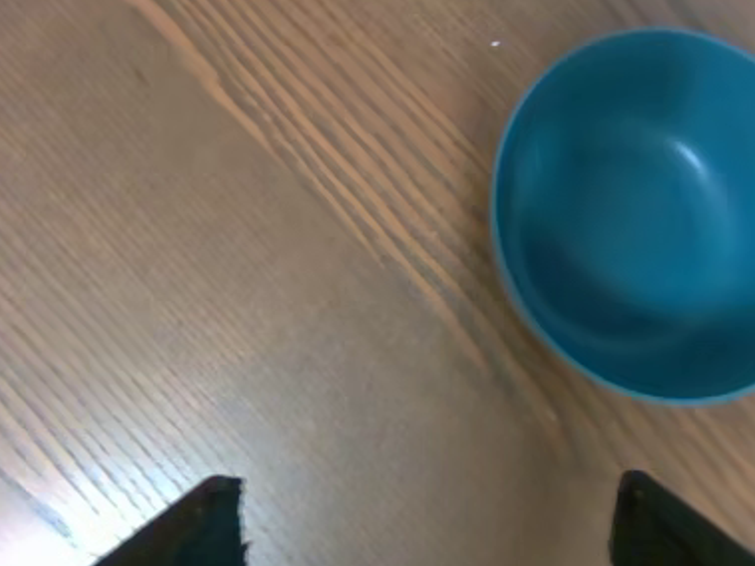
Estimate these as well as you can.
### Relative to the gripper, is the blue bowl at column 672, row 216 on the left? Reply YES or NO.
NO

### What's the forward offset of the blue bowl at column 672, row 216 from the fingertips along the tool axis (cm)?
Close to 26cm.

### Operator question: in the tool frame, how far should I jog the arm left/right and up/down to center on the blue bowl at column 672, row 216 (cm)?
It's 14cm to the right and 5cm down.

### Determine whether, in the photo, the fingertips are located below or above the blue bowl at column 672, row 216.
The fingertips appear below the blue bowl at column 672, row 216 in the photo.

